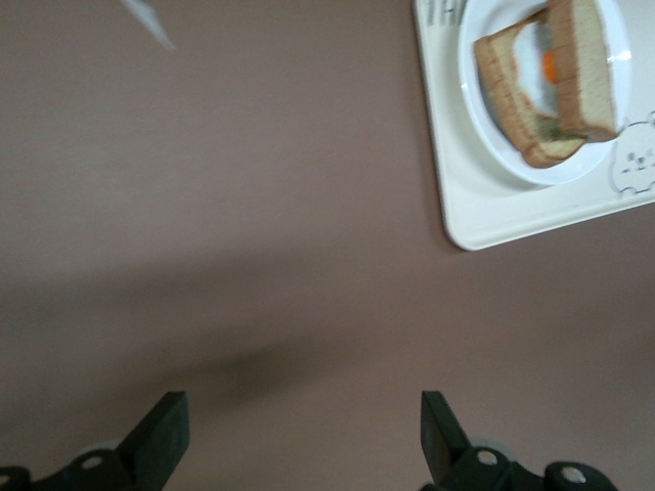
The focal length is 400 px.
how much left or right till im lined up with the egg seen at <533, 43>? Probably 0.199 m right.
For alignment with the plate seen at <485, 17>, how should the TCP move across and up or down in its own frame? You'd move 0.160 m right and 0.267 m up.
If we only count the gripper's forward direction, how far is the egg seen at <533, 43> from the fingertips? Around 0.223 m to go.
